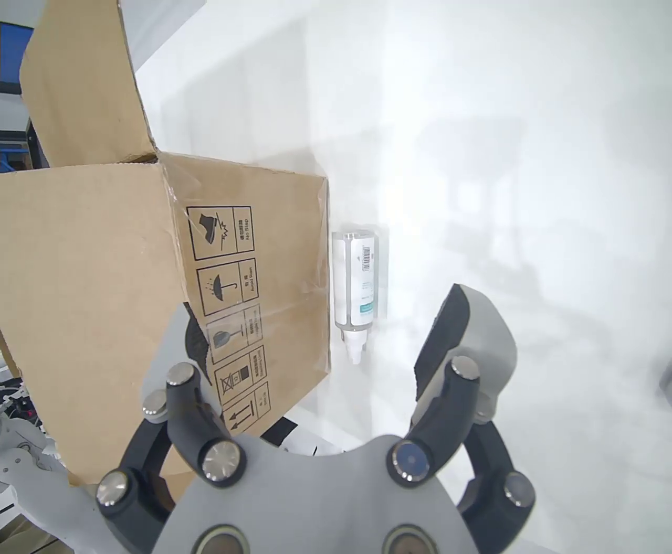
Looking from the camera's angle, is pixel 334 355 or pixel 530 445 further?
pixel 334 355

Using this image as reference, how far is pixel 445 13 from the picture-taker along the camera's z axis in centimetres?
16.8

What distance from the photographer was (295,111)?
0.27 metres

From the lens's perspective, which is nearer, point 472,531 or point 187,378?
point 472,531

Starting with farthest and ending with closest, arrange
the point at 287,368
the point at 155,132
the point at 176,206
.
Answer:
the point at 155,132, the point at 287,368, the point at 176,206

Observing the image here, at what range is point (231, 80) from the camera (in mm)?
310

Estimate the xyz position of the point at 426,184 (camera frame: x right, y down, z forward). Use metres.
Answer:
(0.085, -0.079, 0.211)

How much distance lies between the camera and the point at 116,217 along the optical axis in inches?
5.29

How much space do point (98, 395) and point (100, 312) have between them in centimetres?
6.6

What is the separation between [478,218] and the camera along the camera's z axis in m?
0.20

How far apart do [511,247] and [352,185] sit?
0.15 meters

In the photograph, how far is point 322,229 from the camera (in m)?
0.27

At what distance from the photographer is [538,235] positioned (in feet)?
0.57

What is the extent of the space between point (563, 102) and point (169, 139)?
537mm

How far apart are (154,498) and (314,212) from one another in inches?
8.75

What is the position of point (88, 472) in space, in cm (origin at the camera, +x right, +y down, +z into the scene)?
(-19.3, 15.8, 19.3)

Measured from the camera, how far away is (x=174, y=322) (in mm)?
102
